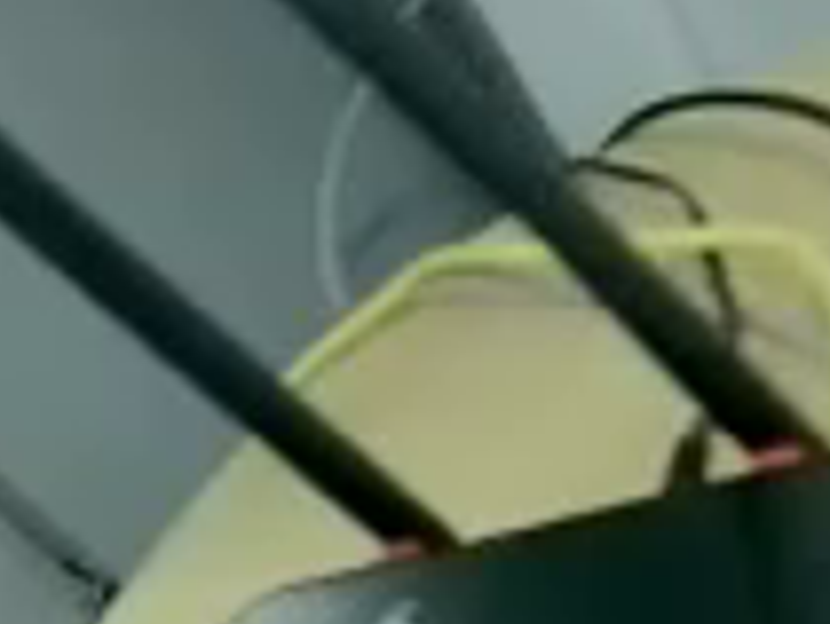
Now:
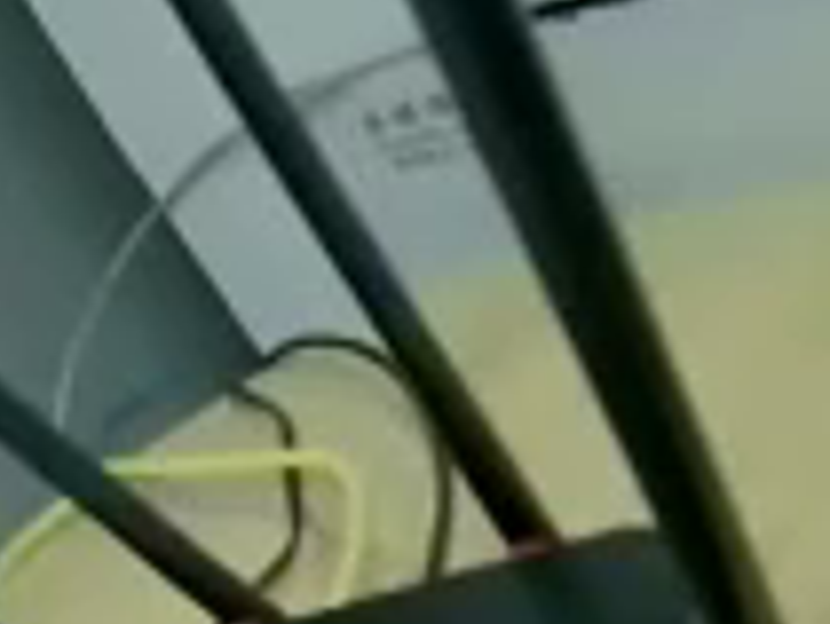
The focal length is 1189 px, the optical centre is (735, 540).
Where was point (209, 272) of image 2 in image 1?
[505, 38]
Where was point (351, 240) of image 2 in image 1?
out of view
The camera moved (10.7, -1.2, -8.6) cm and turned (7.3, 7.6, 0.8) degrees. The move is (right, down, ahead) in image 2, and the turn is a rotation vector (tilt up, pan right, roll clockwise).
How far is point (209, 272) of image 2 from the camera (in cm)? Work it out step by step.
Match in image 1: (505, 38)
Lens distortion: too large to triangulate
Estimated depth ≈ 59.6 cm
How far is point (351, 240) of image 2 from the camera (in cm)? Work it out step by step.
Match in image 1: out of view, so can't triangulate
Estimated depth ≈ 22.8 cm
